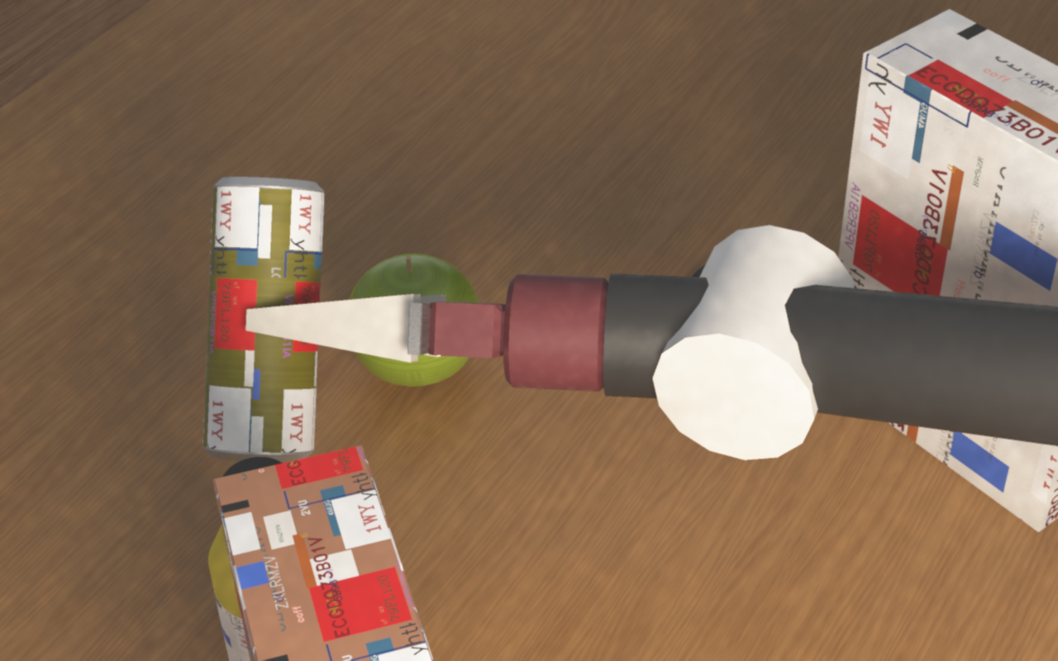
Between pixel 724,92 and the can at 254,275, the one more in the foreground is the can at 254,275.
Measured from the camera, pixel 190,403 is 100 centimetres away.
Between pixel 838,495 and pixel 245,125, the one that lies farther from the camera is pixel 245,125.
